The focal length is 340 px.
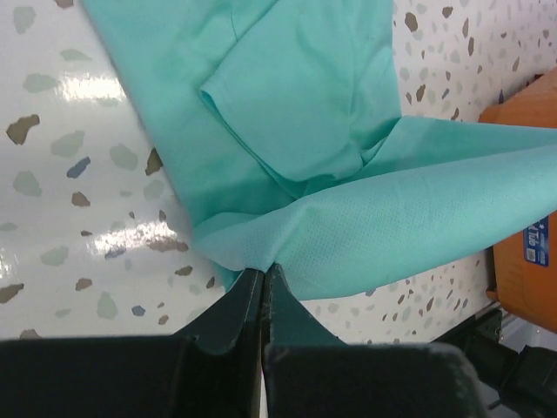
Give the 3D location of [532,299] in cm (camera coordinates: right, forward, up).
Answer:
(34.2, 46.2, -12.0)

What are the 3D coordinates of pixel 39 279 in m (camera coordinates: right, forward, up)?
(-0.150, 0.206, -0.042)

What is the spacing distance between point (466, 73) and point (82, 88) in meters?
0.407

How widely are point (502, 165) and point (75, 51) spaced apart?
0.244 meters

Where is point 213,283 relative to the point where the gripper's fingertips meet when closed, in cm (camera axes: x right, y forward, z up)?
(-4.8, 12.4, -3.3)

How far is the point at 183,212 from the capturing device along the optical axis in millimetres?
247

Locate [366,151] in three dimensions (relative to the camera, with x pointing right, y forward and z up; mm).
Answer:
(75, 307, 55)

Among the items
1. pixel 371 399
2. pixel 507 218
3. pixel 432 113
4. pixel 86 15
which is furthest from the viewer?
pixel 432 113

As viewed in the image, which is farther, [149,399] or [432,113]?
[432,113]

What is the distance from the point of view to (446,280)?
1.532 feet

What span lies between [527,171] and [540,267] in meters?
0.343

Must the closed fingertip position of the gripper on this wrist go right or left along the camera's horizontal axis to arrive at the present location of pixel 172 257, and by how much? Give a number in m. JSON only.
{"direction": "left", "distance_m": 0.074}

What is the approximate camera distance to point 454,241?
16.4 cm

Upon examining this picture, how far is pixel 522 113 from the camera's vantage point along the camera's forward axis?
1.293 feet

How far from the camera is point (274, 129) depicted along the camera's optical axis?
0.878ft

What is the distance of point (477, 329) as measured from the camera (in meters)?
0.524

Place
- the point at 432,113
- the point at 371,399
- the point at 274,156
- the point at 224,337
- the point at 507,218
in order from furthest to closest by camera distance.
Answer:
the point at 432,113 > the point at 274,156 > the point at 507,218 > the point at 224,337 > the point at 371,399

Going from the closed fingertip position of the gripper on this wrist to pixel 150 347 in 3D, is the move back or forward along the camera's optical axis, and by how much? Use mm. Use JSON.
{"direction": "back", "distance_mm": 115}

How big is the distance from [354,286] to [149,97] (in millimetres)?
172

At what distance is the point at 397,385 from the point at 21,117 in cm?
23.1

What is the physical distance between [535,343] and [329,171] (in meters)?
0.711

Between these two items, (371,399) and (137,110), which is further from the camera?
(137,110)

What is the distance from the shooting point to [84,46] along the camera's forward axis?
196 mm

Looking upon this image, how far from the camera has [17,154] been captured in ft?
0.619

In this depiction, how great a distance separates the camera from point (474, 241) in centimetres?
16.9

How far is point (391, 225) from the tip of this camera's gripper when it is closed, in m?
0.060

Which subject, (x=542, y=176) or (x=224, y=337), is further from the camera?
(x=542, y=176)
